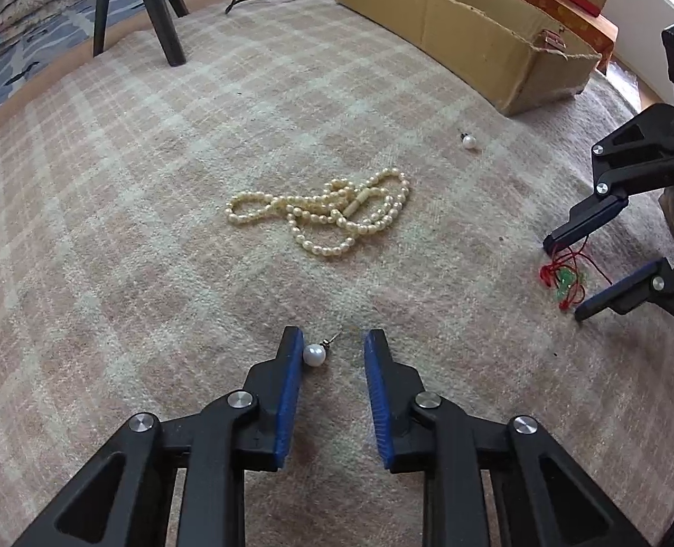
The distance between the camera and pixel [584, 394] comes out to 12.1cm.
Pixel [323, 146] sits 16.8cm from the camera.
The depth of pixel [483, 454] is 6.6cm.
From the viewpoint of this photo, pixel [171, 271] is 13.1cm away.
The photo places pixel [605, 259] at a depth of 15.6cm.
The camera sees pixel [149, 126] at a depth of 16.9cm.
The vector from pixel [209, 370] to pixel [584, 394] has a length of 17.5cm.
